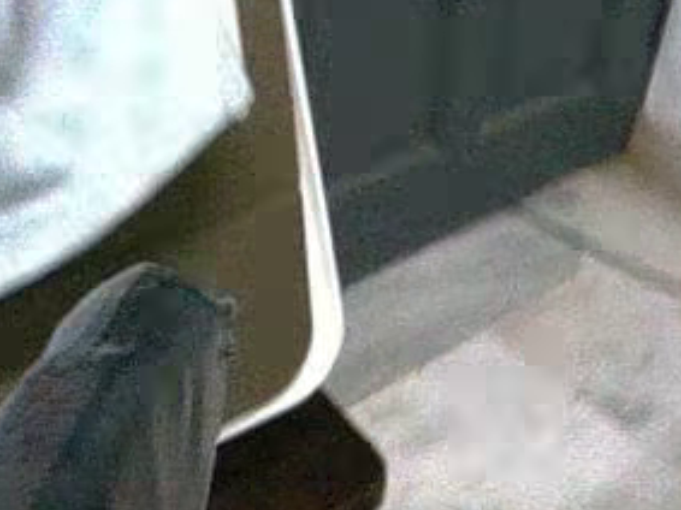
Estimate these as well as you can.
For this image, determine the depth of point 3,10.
23.3 centimetres
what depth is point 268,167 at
31.1 centimetres
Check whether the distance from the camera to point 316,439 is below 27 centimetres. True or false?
false
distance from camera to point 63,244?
24.8 centimetres
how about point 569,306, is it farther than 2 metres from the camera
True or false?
false
